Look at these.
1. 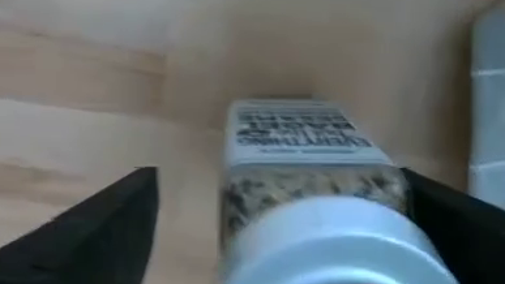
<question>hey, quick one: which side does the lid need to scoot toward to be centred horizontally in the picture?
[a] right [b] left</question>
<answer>[b]</answer>
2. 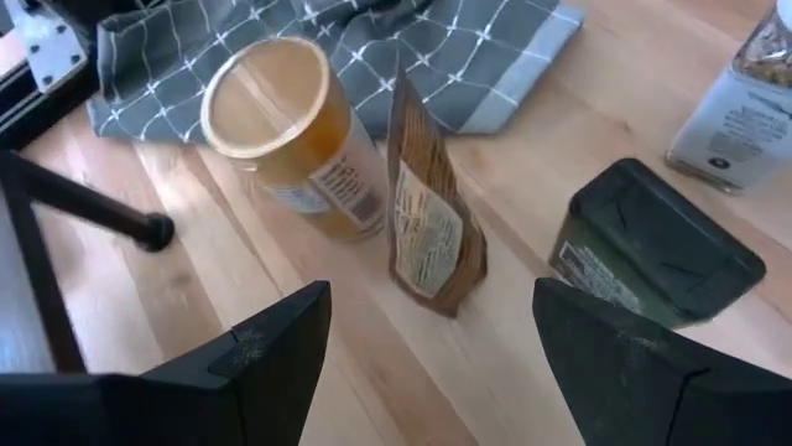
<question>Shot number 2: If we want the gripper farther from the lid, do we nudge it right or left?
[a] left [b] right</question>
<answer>[b]</answer>
